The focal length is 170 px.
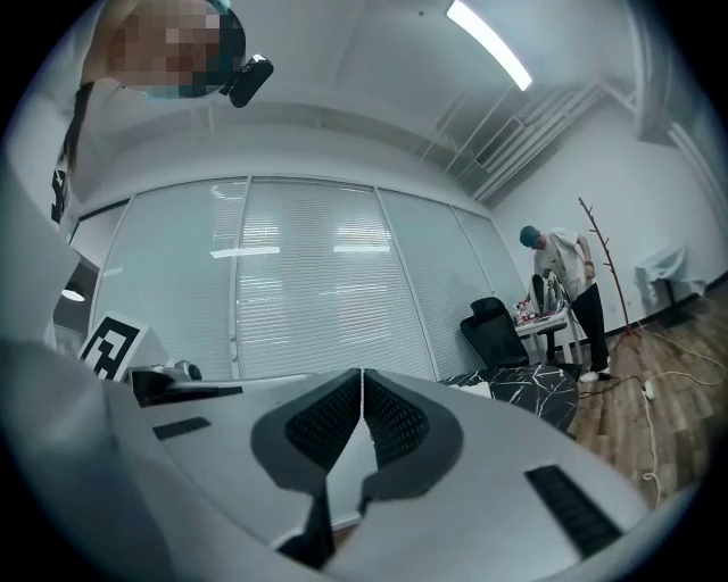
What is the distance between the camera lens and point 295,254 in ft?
3.168

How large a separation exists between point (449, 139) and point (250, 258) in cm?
283.8

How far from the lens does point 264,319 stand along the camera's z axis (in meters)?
0.775

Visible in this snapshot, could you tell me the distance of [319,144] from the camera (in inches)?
56.68

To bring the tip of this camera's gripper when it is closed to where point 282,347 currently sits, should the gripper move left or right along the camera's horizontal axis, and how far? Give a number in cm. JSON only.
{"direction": "left", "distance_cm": 39.9}

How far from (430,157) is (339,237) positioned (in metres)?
2.244

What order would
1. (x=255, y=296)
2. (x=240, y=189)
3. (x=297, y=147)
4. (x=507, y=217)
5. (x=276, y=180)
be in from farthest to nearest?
(x=507, y=217) > (x=297, y=147) > (x=276, y=180) > (x=240, y=189) > (x=255, y=296)

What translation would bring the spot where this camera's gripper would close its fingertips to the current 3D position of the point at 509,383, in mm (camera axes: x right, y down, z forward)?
(584, 338, 409)

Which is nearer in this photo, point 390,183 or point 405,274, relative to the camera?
point 405,274

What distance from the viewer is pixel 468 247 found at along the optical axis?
165.8 cm

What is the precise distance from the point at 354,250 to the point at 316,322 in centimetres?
53.0

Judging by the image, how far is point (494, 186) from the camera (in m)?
2.026

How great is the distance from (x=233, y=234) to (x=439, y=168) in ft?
9.298

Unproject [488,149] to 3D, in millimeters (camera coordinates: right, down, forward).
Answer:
(1639, -1846, 1620)

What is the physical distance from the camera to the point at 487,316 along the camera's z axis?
1.148 m

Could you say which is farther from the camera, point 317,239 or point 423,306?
point 423,306

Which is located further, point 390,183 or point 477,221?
point 477,221

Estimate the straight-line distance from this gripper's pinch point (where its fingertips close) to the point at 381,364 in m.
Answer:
0.880

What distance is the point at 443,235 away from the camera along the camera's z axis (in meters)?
1.556

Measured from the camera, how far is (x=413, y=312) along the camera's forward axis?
3.622ft

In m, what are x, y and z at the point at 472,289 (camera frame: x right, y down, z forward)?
(0.981, 0.020, 1.429)

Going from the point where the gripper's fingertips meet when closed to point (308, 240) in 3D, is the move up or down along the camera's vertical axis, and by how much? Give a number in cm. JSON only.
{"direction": "up", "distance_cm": 34.9}

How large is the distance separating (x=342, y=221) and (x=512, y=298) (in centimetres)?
205.3

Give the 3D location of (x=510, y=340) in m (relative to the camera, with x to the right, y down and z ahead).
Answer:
(1.092, 0.405, 1.041)

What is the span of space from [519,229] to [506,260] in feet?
2.023

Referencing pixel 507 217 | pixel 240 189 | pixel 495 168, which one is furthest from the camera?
pixel 507 217

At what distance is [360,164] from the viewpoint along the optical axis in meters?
1.520
